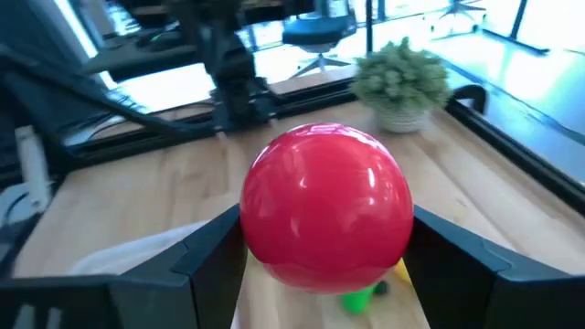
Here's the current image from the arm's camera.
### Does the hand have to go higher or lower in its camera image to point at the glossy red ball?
up

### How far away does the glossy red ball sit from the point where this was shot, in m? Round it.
0.08 meters

